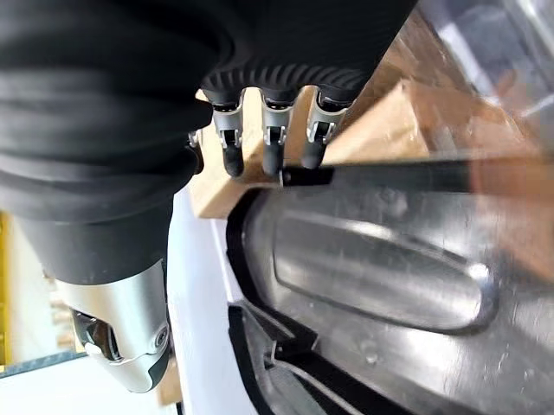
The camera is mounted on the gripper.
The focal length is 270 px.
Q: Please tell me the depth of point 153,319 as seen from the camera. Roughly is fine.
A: Approximately 8 centimetres.
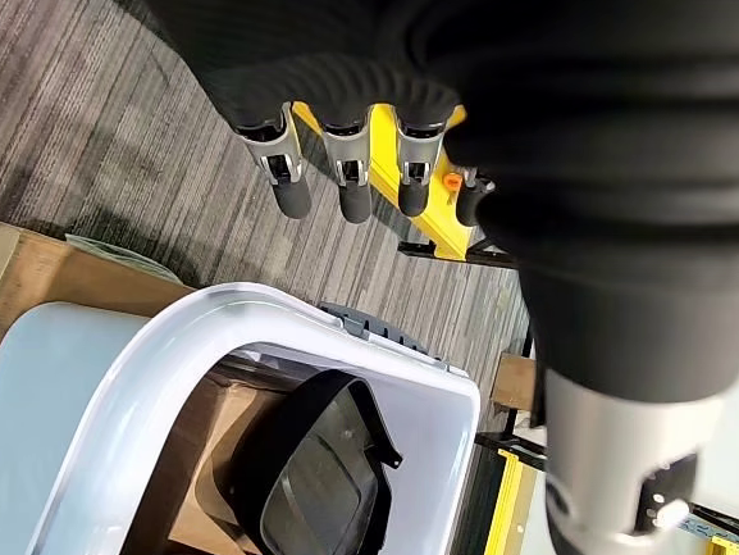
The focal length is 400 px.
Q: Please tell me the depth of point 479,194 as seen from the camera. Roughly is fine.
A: Approximately 14 centimetres.
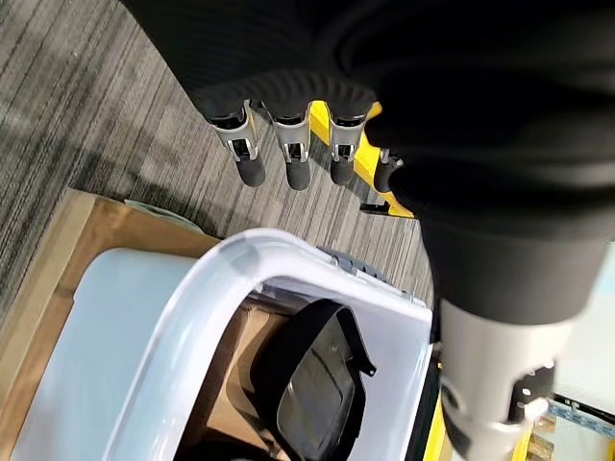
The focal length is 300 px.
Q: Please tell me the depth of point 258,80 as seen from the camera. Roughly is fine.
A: Approximately 8 centimetres.
